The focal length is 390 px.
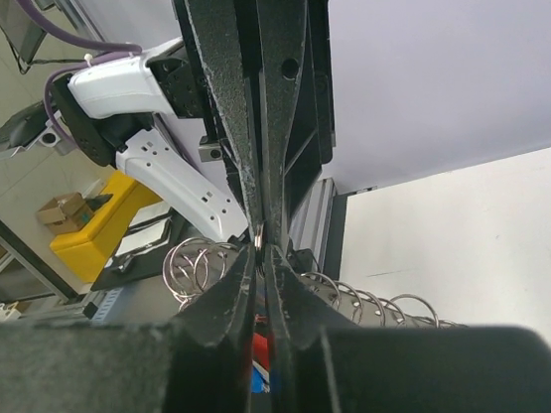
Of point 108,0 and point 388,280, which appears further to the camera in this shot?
point 108,0

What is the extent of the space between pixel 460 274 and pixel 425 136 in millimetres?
302

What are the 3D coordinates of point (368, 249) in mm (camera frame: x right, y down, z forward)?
(144, 67, 605)

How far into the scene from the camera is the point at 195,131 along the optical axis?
0.770 m

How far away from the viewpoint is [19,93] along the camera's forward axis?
2197 mm

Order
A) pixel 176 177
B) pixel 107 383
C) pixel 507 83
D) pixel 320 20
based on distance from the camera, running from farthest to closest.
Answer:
pixel 507 83 > pixel 176 177 > pixel 320 20 > pixel 107 383

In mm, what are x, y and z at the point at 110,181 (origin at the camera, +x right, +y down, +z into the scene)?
(-1189, -182, 2753)

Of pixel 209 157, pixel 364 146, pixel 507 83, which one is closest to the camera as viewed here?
pixel 209 157

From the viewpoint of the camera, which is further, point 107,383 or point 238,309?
point 238,309

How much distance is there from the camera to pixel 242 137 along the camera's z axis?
163 mm

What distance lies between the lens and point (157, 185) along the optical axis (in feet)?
1.640

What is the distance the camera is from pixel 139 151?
48.7cm

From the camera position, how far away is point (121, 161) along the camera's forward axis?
1.594 feet

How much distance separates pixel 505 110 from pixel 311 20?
595 millimetres

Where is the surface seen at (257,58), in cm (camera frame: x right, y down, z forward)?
(-0.8, -6.5, 16.8)

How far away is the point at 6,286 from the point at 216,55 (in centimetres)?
316.0

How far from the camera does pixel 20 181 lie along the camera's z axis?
2311mm

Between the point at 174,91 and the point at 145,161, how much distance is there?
0.607 feet

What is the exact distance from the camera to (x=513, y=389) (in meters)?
0.030

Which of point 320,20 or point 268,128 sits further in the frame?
point 320,20

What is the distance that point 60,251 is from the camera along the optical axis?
2.398 m

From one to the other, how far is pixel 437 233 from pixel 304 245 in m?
0.217

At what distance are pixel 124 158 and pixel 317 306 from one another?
1.468 feet
